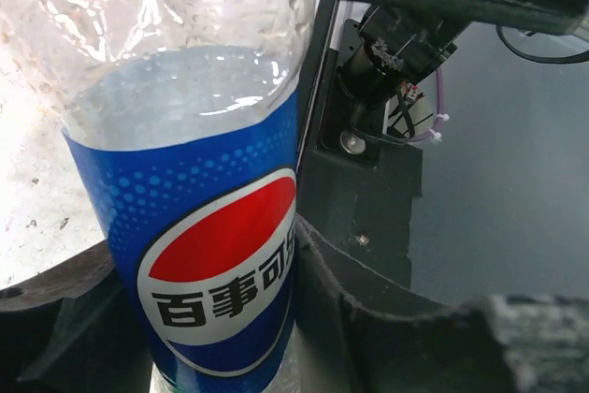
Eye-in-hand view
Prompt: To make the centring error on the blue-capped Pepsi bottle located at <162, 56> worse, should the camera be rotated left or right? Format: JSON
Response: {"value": "right"}

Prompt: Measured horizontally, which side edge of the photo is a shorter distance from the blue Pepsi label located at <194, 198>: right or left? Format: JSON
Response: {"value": "left"}

